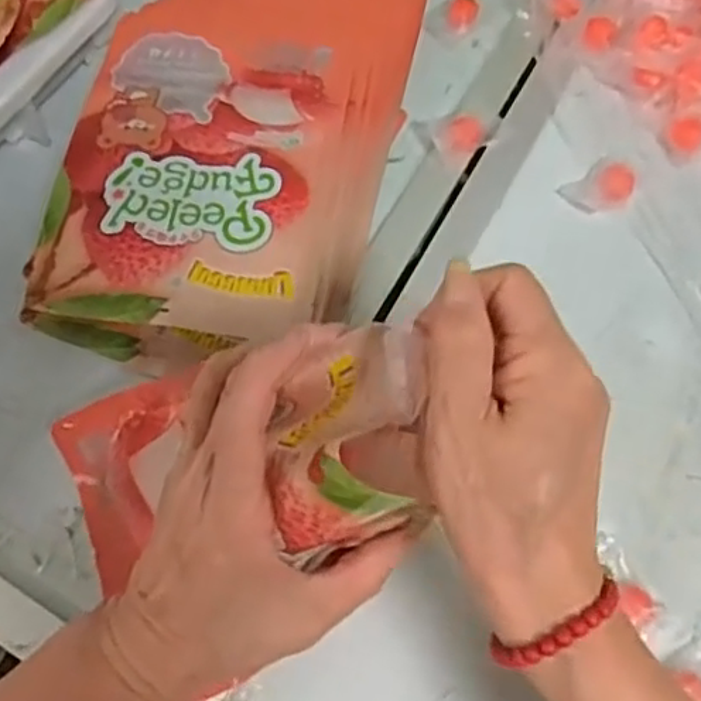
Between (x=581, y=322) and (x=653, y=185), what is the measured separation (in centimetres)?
10.6

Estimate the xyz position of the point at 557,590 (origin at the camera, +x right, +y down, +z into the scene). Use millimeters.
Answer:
(62, 72, 252)

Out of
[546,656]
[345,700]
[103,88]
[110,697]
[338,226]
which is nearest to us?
[546,656]

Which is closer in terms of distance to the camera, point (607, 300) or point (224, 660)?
point (224, 660)

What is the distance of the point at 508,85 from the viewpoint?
1.750 ft

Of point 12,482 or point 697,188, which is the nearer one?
point 12,482

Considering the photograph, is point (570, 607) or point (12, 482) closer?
point (570, 607)

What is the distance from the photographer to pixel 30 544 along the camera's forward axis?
422mm

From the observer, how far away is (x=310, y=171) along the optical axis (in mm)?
452

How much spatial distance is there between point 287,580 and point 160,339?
0.20 meters

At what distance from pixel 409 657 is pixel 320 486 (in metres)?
0.17

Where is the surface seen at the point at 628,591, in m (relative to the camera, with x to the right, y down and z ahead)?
(0.133, 0.115, 0.401)

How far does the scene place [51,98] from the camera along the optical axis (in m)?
0.52

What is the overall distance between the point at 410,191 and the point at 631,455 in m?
0.20

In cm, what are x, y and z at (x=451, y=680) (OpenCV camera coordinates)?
(4.7, 15.5, 39.4)

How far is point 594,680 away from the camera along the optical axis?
0.800 ft

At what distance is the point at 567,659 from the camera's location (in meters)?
0.25

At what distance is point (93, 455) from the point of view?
423mm

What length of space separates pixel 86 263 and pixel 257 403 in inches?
8.39

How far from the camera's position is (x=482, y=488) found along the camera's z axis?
0.25 m

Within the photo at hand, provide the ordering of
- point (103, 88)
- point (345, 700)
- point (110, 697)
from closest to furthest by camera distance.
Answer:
point (110, 697), point (345, 700), point (103, 88)

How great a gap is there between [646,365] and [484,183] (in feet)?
0.48

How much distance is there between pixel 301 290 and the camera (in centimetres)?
43.2
